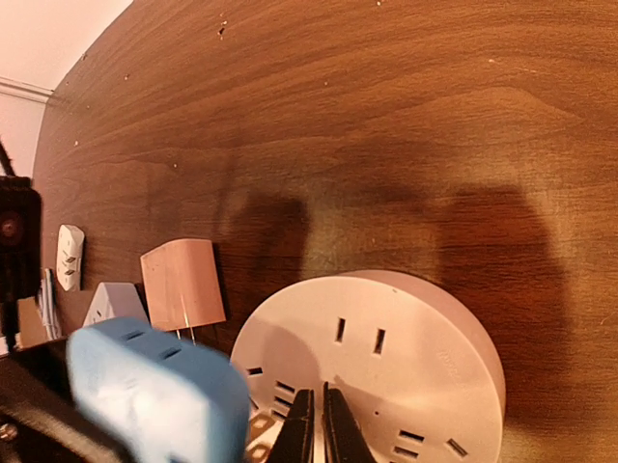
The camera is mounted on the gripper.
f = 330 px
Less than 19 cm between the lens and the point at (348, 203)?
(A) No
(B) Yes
B
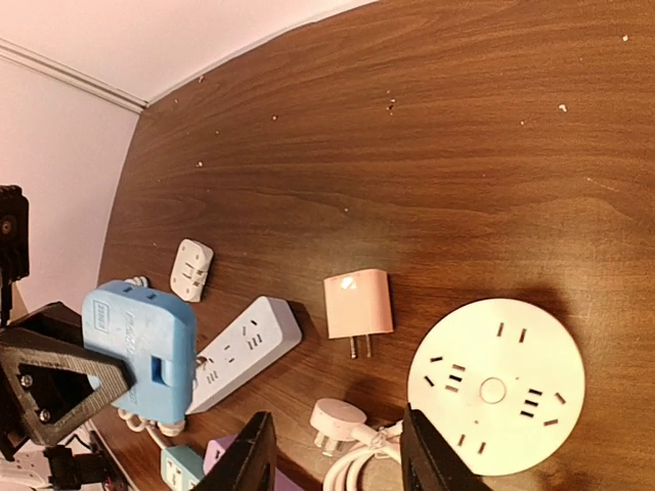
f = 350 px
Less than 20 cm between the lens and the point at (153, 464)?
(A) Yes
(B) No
B
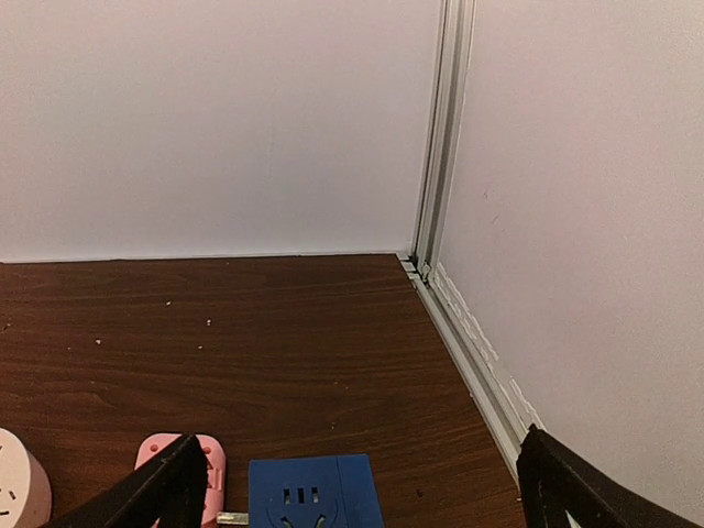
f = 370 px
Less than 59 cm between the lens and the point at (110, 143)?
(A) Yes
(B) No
A
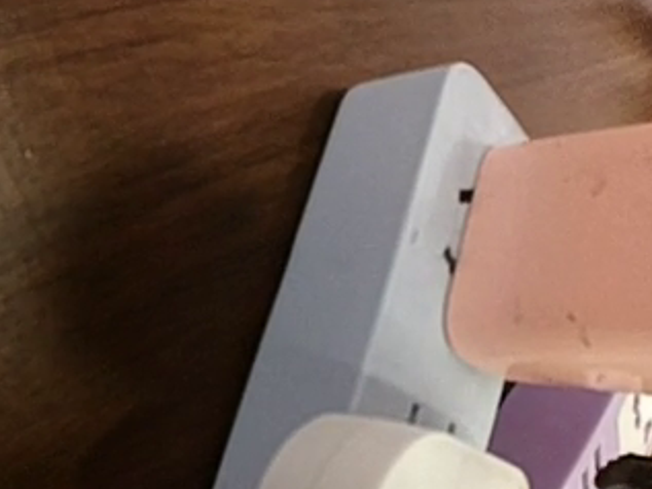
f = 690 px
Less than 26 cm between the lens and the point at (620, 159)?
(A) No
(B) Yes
B
